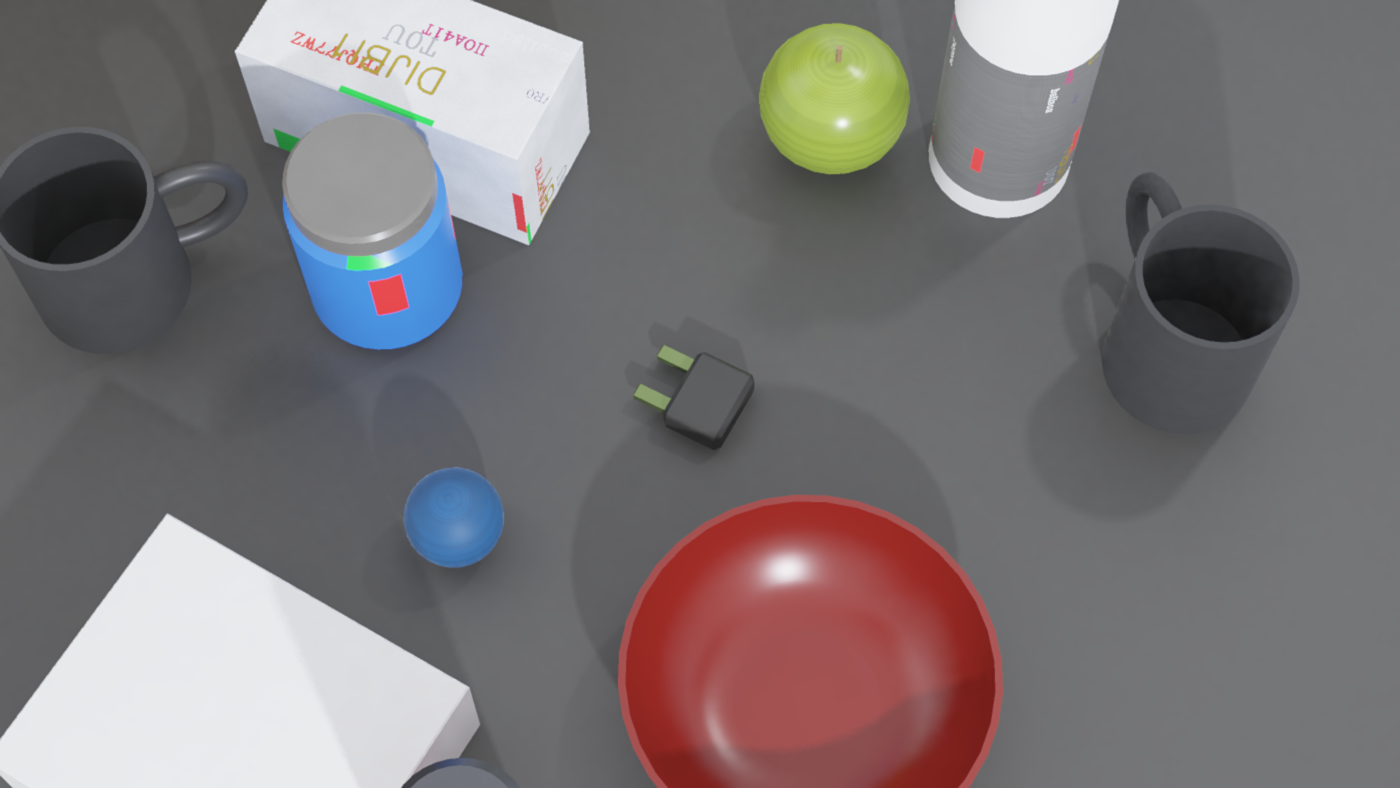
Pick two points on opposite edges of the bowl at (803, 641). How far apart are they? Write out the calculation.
Actual size ≈ 15.4 cm
Opposite edges: (622, 641), (997, 641)
Apparent size = 997 − 622 = 375 px
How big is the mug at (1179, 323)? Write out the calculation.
Actual size ≈ 10.5 cm
Opposite edges: (1138, 420), (1229, 207)
Apparent size = √((1229 − 1138)² + (420 − 207)²) = 232 px
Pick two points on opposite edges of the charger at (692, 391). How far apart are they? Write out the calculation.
Actual size ≈ 3.8 cm
Opposite edges: (674, 430), (711, 355)
Apparent size = √((711 − 674)² + (430 − 355)²) = 84 px
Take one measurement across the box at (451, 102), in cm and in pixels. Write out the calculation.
Actual size ≈ 15.9 cm
Opposite edges: (252, 24), (578, 152)
Apparent size = √((578 − 252)² + (152 − 24)²) = 350 px
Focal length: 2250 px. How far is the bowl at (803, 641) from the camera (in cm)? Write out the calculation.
Depth = focal length × actual size / apparent size = 2250 × 15.4 / 375 = 92.4 cm
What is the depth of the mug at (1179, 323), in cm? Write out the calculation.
Depth = focal length × actual size / apparent size = 2250 × 10.5 / 232 = 101.8 cm
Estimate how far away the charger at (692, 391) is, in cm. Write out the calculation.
Depth = focal length × actual size / apparent size = 2250 × 3.8 / 84 = 101.8 cm
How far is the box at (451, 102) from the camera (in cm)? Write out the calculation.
Depth = focal length × actual size / apparent size = 2250 × 15.9 / 350 = 102.2 cm
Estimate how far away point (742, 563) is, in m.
0.960
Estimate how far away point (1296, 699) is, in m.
0.955
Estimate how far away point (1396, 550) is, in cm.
98.4
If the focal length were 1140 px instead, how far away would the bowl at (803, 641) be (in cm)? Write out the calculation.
Depth = focal length × actual size / apparent size = 1140 × 15.4 / 375 = 46.8 cm
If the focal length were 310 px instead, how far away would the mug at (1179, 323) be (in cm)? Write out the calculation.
Depth = focal length × actual size / apparent size = 310 × 10.5 / 232 = 14.0 cm
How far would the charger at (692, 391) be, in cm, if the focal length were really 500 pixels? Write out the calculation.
Depth = focal length × actual size / apparent size = 500 × 3.8 / 84 = 22.6 cm
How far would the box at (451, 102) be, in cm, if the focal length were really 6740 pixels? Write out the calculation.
Depth = focal length × actual size / apparent size = 6740 × 15.9 / 350 = 306.2 cm
